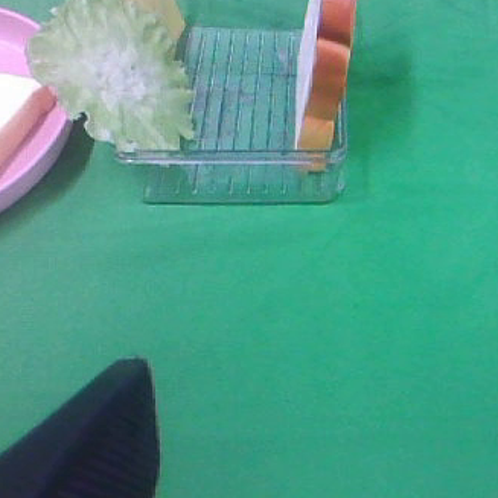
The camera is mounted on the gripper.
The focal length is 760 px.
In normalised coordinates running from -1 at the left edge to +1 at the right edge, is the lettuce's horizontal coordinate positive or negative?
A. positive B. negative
B
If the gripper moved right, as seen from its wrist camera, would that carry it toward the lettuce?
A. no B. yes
A
